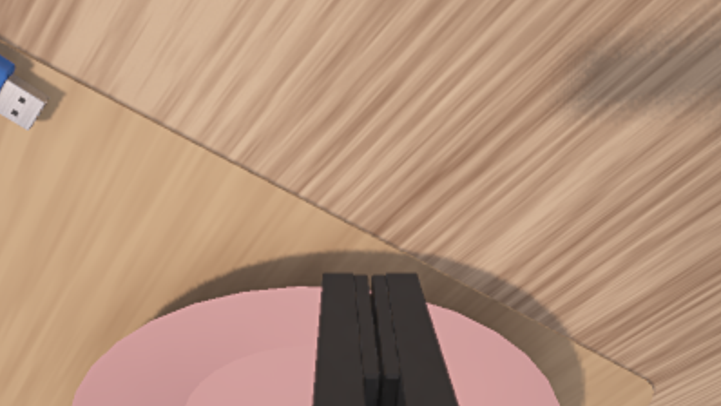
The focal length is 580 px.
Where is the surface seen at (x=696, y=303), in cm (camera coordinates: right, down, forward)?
(12.9, 3.9, 24.0)

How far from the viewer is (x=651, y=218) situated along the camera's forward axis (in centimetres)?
21.4

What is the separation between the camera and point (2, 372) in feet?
0.786

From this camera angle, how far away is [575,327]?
0.244m

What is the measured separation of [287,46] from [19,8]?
7.5 cm

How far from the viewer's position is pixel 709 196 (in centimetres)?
21.0

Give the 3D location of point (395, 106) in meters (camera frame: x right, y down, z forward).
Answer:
(0.010, -0.030, 0.181)

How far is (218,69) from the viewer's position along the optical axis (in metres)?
0.170

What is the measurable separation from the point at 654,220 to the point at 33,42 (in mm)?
209

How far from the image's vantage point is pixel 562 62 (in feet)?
0.581

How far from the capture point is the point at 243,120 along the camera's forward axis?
18.0 cm

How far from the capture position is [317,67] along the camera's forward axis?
172 millimetres

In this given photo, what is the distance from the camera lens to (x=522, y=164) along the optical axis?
197 millimetres

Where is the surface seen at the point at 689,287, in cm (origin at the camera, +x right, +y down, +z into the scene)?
(12.3, 3.2, 23.4)
